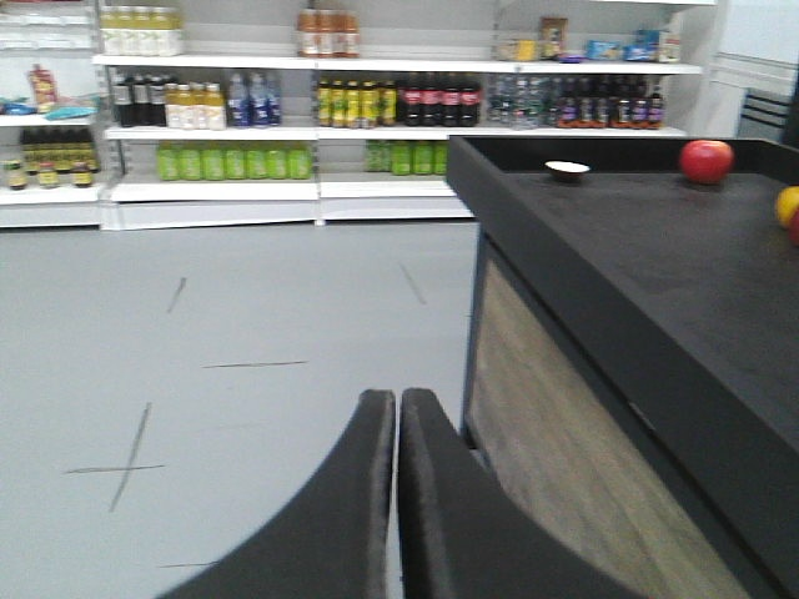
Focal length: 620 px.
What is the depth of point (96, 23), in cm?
280.3
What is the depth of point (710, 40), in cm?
303.0
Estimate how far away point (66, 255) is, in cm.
253.4
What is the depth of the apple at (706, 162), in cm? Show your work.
Physical size ≈ 8.7 cm
Edges: (706, 140), (706, 184)
Apparent size = 184 − 140 = 44 px
Distance = focal length × physical size / apparent size = 620 × 8.7 / 44 = 122.6 cm
